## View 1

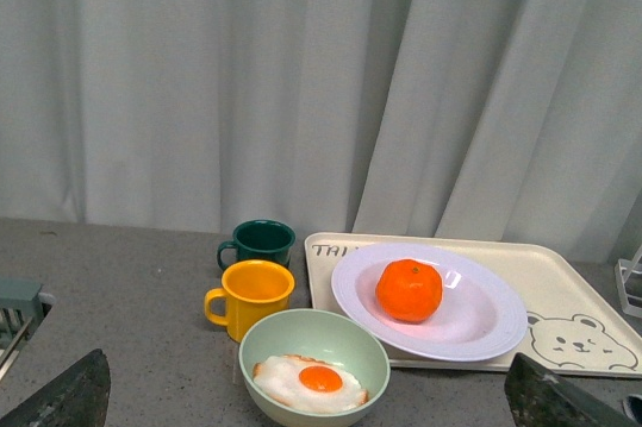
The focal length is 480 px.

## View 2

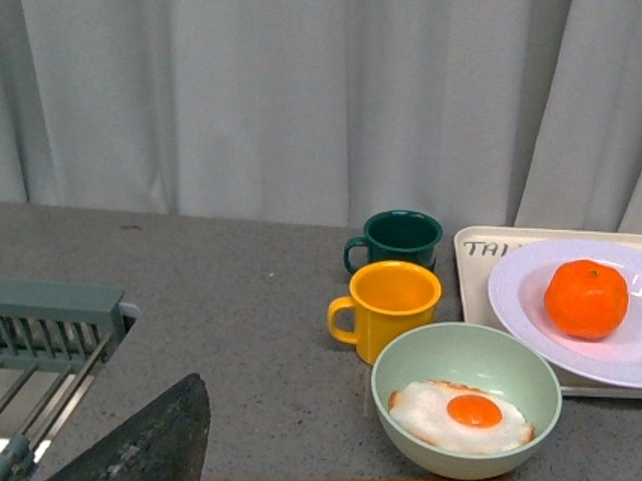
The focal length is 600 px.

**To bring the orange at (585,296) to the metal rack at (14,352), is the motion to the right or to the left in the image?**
left

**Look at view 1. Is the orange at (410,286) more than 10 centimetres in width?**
no

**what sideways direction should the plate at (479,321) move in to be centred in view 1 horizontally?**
left

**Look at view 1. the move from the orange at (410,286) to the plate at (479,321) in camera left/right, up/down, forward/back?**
right: 9.3 centimetres; down: 4.3 centimetres; forward: 3.2 centimetres

